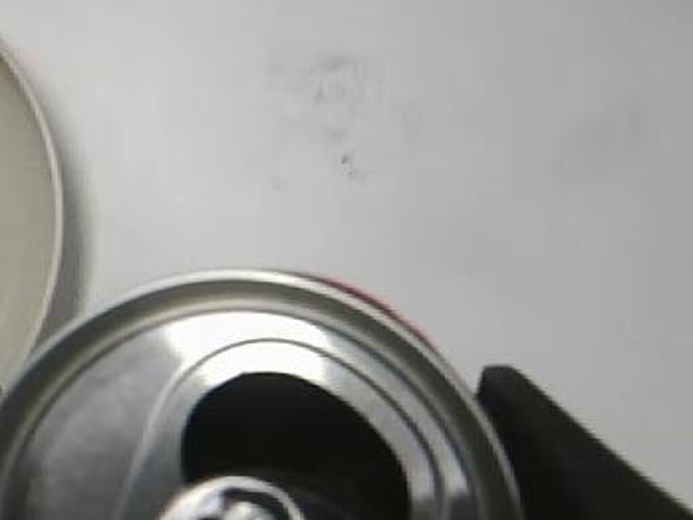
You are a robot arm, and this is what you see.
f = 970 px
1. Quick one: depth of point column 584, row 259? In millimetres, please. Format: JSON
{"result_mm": 364}
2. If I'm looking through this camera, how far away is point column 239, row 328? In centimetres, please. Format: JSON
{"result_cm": 9}
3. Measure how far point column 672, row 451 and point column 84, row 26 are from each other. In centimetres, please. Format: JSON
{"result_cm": 26}
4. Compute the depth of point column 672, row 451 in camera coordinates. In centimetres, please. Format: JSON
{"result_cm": 36}
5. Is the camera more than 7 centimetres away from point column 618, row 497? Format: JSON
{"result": true}
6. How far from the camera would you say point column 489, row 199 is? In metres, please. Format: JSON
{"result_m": 0.36}
